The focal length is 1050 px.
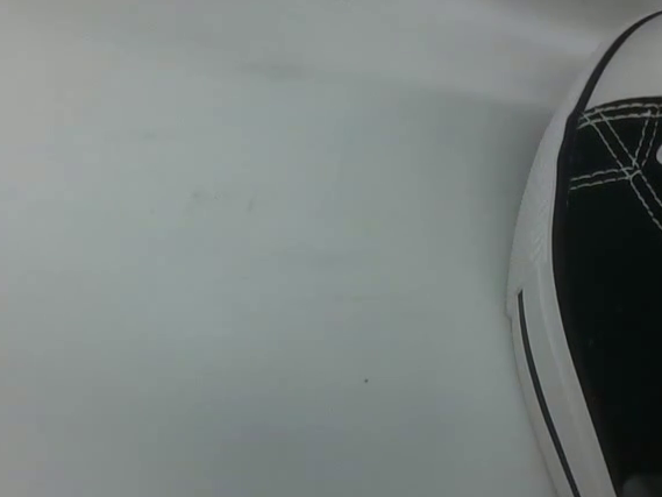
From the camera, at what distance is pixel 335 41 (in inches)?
13.48

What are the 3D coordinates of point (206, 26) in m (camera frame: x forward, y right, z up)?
(0.334, -0.039, 0.070)

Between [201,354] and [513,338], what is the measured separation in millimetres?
82

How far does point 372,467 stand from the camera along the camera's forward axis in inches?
9.45

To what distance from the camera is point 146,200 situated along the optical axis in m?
0.279

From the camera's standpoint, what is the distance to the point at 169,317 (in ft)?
0.838

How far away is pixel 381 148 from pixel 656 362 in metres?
0.122

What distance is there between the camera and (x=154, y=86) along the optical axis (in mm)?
309

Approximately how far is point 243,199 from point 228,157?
1.6 cm

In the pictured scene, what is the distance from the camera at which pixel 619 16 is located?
0.388 meters

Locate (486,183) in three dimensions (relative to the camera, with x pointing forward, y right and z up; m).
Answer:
(0.313, 0.046, 0.019)

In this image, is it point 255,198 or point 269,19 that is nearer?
point 255,198

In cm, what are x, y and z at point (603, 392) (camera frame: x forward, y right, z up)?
(22.5, 5.8, -3.1)

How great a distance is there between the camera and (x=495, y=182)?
31.5 cm

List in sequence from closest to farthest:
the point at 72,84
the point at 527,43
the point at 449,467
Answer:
the point at 449,467, the point at 72,84, the point at 527,43

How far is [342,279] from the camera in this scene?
0.905 feet

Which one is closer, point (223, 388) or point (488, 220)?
point (223, 388)

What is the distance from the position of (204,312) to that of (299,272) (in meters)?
0.029

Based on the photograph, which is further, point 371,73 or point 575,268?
point 371,73

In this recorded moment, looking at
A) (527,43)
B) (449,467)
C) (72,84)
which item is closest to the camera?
(449,467)

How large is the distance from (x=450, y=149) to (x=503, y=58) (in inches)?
2.14

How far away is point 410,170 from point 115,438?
0.408 ft

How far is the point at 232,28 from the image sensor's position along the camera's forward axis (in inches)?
13.22
